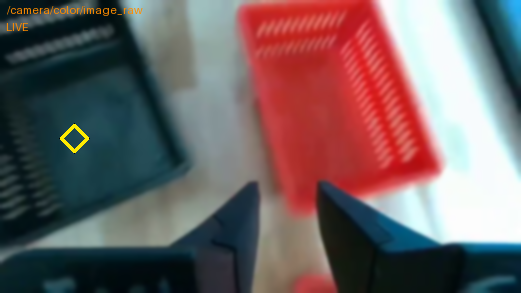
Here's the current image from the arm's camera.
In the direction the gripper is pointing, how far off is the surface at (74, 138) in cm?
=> I'd say 10.1 cm.
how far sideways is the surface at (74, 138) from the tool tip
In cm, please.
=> 16.2 cm to the left, approximately.
